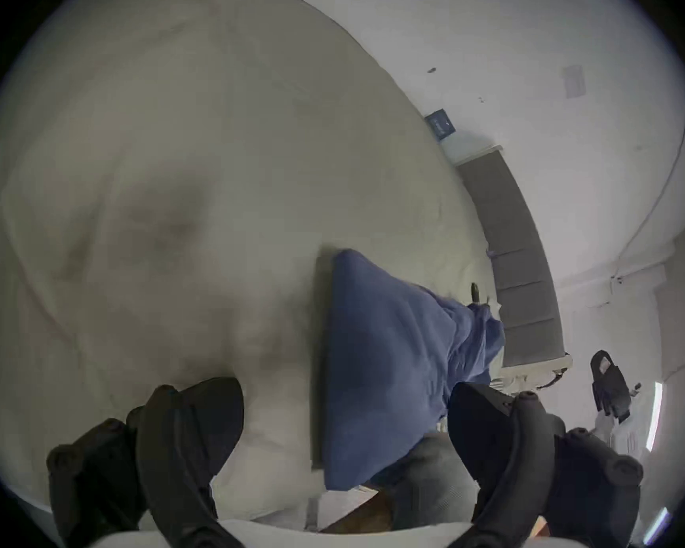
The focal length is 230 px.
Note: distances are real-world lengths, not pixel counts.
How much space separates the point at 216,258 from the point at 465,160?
1.454m

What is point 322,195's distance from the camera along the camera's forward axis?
16.9cm

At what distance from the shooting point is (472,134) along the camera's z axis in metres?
0.993

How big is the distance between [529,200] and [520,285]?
1.259 metres

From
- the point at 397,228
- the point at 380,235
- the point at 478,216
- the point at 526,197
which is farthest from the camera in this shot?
the point at 526,197

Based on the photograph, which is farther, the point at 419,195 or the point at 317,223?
the point at 419,195

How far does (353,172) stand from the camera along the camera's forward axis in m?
0.212

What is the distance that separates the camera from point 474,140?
102.6cm

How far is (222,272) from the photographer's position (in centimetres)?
10.0

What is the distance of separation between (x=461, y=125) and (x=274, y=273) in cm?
136.1

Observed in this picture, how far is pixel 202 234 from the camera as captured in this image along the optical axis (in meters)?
0.095

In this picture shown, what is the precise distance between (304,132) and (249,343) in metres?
0.169

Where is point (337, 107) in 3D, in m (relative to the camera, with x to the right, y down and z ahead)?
(-0.007, -0.200, 0.224)

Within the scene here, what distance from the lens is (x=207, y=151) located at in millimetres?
101

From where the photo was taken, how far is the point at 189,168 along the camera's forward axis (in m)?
0.093

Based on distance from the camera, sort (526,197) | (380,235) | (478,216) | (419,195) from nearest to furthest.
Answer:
(380,235) → (419,195) → (478,216) → (526,197)

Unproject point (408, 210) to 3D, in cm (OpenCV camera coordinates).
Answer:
(9.4, -9.2, 30.5)

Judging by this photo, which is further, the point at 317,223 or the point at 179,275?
the point at 317,223

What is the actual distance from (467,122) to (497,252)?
738mm

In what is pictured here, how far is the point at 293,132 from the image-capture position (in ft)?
0.515

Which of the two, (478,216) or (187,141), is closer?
(187,141)

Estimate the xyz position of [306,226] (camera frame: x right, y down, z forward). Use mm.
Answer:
(-25, -32, 149)

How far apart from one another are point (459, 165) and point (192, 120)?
1.403 m
